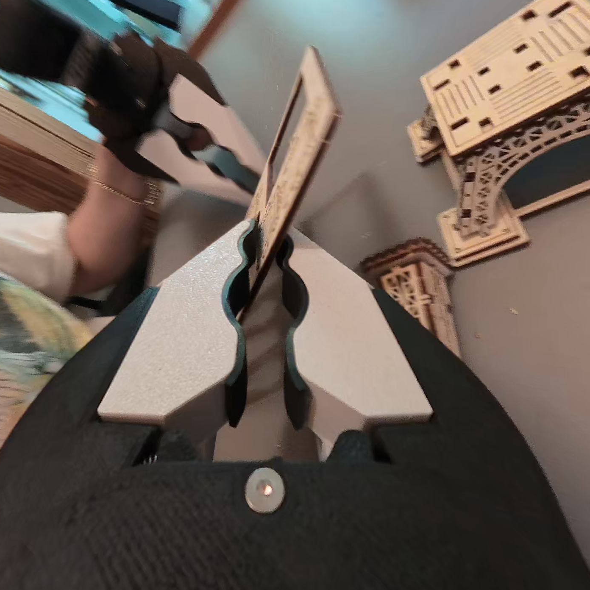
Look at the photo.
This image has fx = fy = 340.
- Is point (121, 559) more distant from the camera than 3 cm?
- yes
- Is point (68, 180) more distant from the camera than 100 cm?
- no
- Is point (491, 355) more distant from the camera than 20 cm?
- no
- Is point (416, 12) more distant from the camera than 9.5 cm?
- yes
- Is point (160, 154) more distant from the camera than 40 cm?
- no
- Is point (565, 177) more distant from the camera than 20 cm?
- no
